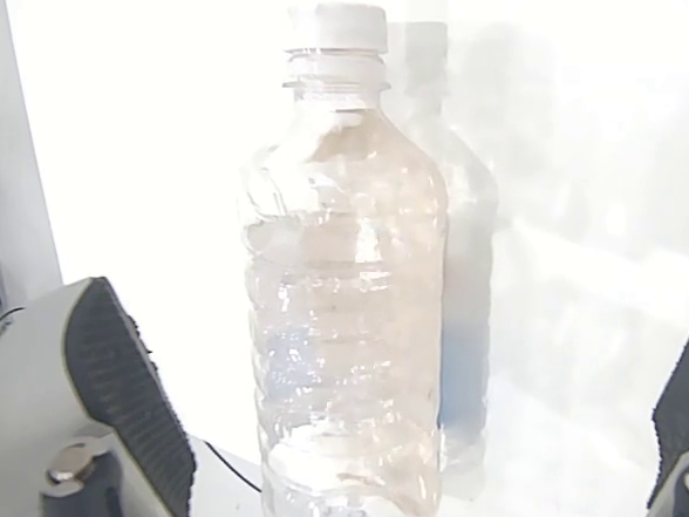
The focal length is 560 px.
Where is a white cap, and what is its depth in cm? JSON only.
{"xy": [328, 26], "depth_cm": 14.5}
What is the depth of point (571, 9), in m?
0.154
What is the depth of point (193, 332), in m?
0.287
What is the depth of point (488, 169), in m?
0.181
